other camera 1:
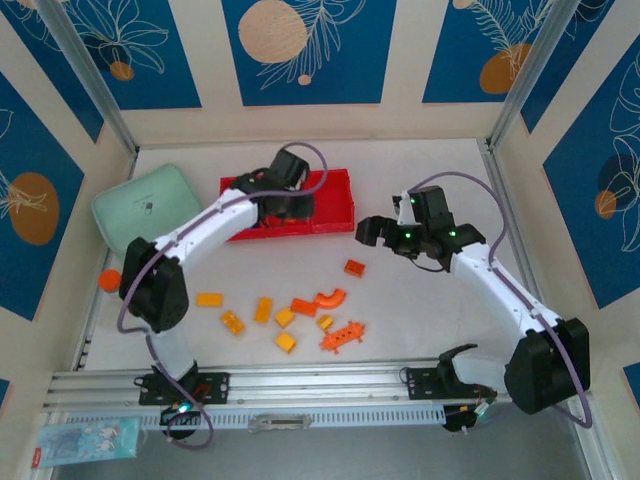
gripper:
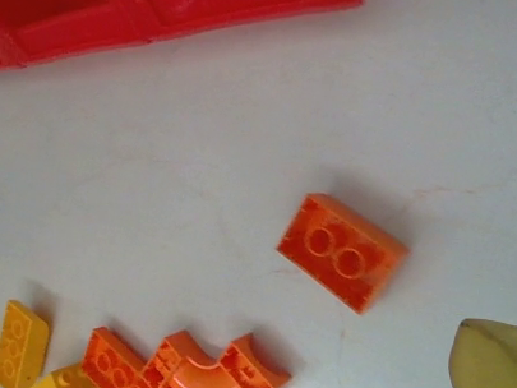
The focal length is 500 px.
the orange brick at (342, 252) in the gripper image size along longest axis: 4.9cm
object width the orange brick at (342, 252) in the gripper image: 3.5cm
